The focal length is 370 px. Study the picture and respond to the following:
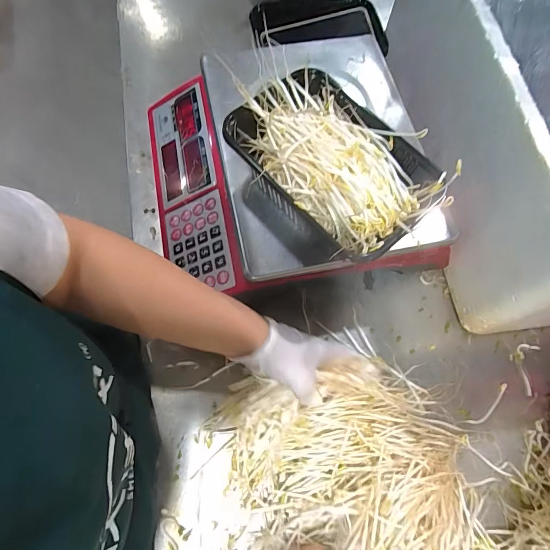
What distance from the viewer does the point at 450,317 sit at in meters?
0.456

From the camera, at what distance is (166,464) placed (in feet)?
1.258

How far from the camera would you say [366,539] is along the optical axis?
34.2 cm

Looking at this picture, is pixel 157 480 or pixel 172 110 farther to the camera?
pixel 172 110

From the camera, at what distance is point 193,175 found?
44.4cm

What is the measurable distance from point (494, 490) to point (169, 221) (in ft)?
1.508

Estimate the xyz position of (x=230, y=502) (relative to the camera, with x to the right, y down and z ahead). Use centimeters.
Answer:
(-4.4, 22.8, 37.3)

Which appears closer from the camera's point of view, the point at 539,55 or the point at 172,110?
the point at 539,55

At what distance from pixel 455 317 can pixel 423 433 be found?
0.145 metres

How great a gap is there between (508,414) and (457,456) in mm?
80

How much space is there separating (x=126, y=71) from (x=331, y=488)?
0.627 m

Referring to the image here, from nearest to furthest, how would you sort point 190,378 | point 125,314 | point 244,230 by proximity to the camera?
point 125,314 → point 244,230 → point 190,378

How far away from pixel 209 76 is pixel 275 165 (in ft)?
0.614

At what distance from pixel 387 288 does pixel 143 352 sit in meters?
0.303

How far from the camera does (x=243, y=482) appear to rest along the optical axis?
14.48 inches

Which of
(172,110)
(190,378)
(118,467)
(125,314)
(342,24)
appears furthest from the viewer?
(342,24)

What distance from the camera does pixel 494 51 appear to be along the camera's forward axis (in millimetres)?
343

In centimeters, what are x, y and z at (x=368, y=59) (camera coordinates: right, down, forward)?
(11.4, -26.3, 45.7)

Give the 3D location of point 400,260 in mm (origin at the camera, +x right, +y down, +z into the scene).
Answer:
(131, -15, 389)

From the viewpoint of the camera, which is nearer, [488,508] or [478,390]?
[488,508]

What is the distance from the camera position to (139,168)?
20.41 inches

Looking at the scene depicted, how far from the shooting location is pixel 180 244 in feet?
1.391

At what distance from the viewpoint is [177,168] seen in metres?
0.462
